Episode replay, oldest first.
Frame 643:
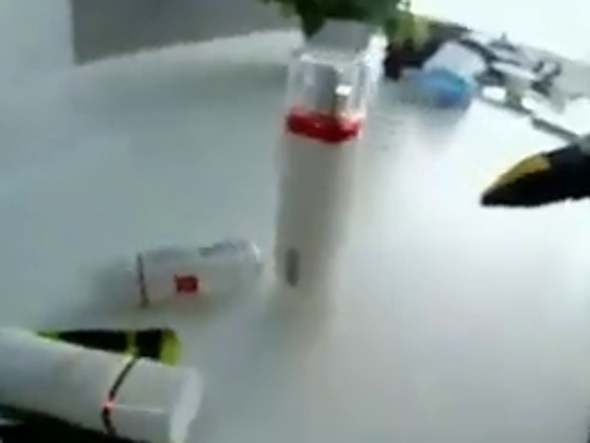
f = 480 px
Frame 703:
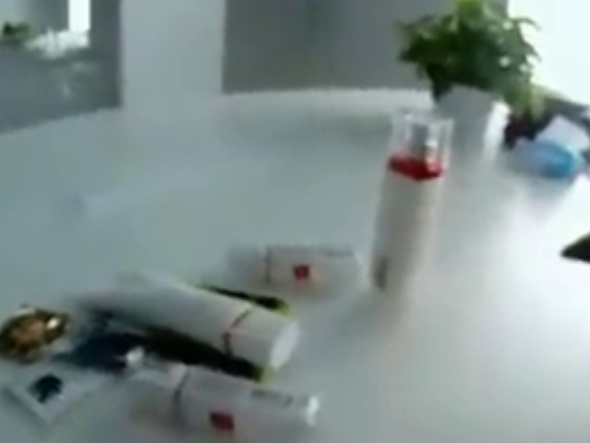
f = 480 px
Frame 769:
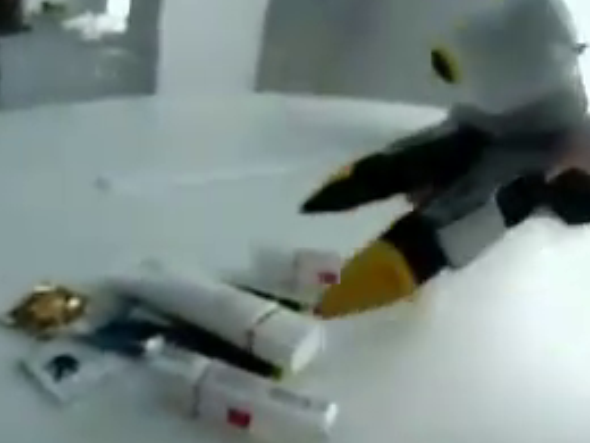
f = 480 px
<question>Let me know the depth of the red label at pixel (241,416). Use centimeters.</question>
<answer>Maybe 26.2cm.</answer>
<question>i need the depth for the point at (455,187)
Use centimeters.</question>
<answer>Close to 22.7cm.</answer>
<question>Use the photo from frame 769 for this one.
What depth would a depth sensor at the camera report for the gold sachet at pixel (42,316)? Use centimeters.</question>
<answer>Looks like 33.2cm.</answer>
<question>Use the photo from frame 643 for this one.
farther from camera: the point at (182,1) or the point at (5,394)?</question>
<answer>The point at (182,1) sits farther back.</answer>
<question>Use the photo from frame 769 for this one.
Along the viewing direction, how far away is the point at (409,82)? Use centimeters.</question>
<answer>The depth is 283.1cm.</answer>
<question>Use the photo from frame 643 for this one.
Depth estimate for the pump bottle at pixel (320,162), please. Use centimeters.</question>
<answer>27.1cm from the camera.</answer>
